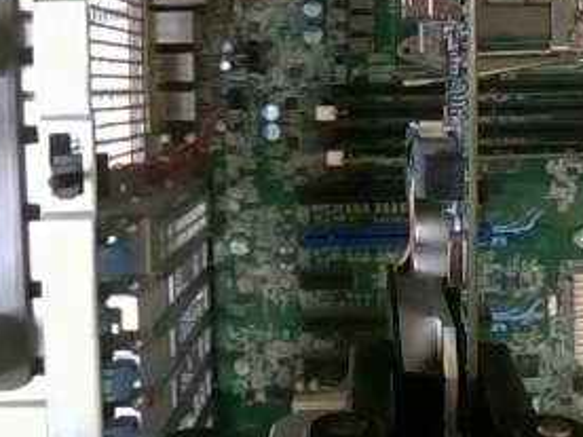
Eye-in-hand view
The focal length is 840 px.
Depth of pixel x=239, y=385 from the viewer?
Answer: 419 mm.
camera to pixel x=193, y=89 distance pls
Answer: 388 mm.
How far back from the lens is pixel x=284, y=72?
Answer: 392 mm.
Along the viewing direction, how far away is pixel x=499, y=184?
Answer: 391 mm.
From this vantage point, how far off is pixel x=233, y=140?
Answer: 399 mm.
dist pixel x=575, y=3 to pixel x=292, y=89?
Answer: 139 mm.
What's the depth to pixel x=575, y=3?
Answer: 372 mm.
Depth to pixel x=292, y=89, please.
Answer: 392 mm.
